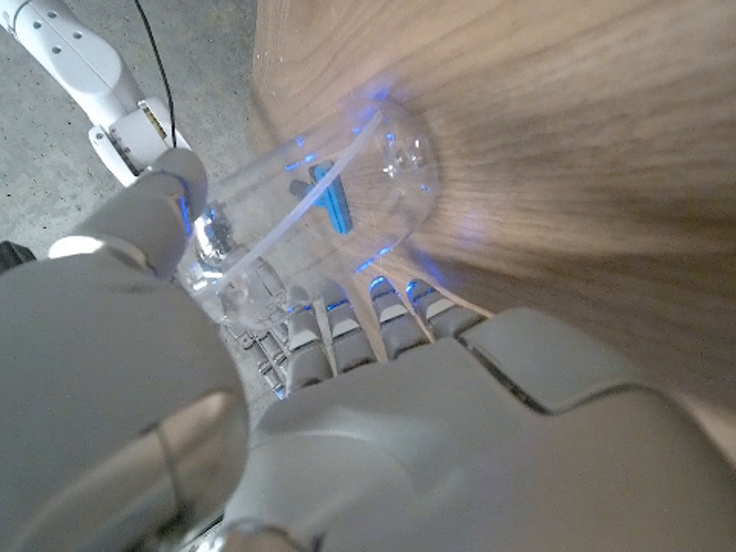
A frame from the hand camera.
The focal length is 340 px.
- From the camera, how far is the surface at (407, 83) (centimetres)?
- 14.0 cm
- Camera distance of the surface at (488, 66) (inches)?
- 4.0 in
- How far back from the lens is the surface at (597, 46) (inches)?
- 3.0 in
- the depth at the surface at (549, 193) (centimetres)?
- 10.6 cm
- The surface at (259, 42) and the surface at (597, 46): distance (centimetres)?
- 30.1 cm
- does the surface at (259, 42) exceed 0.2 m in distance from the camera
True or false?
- True
